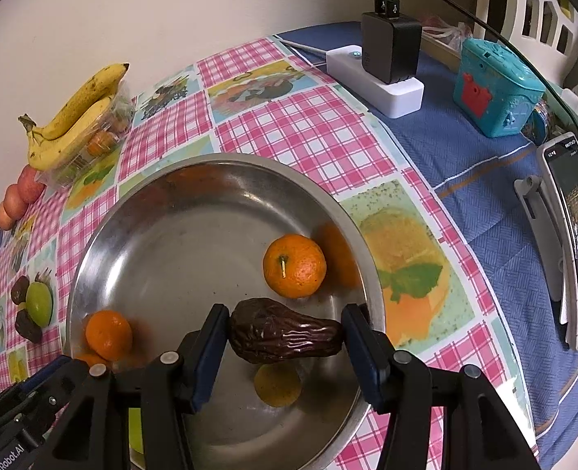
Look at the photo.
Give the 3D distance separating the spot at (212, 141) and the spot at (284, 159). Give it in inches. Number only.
3.1
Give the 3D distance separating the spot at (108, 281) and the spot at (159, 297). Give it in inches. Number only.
2.3
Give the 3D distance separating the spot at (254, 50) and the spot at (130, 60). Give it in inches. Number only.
8.6
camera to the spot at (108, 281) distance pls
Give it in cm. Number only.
17.4
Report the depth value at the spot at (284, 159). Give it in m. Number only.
0.195
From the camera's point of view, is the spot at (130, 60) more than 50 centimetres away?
No.
